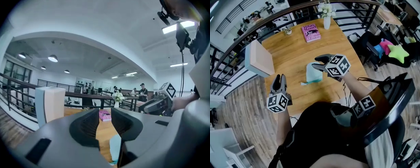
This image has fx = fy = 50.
depth check: pixel column 119, row 57 vs pixel column 109, row 96, which is farther
Answer:
pixel column 119, row 57
How far does the camera sit from pixel column 112, row 43 (meters)?
Answer:
It's 1.13 meters away.
camera to pixel column 73, row 89 distance pls
Measure in meters.
Answer:
Depth: 4.94 meters.
Please report the distance between the lens and pixel column 74, row 88. Measure in meters.
Answer:
Depth: 5.00 meters.
Depth estimate for pixel column 110, row 80, please. Measure in meters.
Answer:
Approximately 5.62 meters.
What distance is pixel column 127, row 102 from the camera at (meters)?
Answer:
Roughly 1.95 meters.
